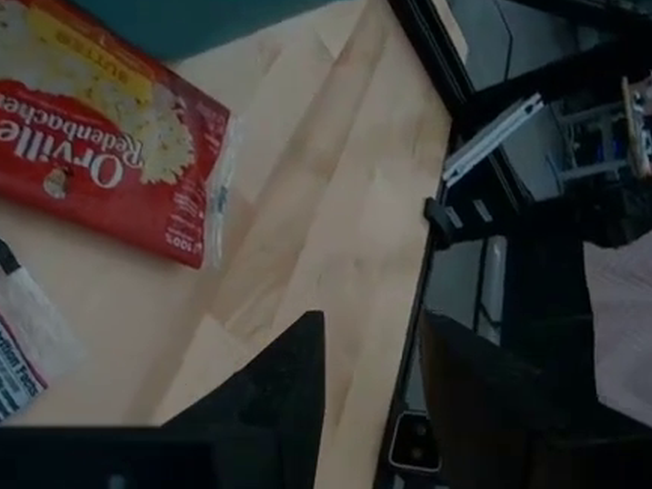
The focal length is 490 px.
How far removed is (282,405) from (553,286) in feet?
9.736

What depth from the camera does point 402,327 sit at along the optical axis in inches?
16.91

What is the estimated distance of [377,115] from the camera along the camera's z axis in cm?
46.3

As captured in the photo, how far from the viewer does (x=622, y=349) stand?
2181 mm

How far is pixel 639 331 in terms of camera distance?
218.1 cm

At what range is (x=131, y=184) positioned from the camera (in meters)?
0.235

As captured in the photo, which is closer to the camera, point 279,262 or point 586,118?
point 279,262

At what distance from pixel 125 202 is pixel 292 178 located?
139mm

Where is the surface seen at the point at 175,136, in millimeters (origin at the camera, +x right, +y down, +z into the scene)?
(-80, -58, 262)

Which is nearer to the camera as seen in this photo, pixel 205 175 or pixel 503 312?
pixel 205 175

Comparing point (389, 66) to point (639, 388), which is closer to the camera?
point (389, 66)

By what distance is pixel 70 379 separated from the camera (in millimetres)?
206

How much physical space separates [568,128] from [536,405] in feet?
17.339

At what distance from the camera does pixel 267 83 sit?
13.58 inches

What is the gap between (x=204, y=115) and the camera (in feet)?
0.923

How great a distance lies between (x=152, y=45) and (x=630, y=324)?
8.315 feet

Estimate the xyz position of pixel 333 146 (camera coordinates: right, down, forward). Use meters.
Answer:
(0.006, -0.079, 0.397)

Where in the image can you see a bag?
(74,125)
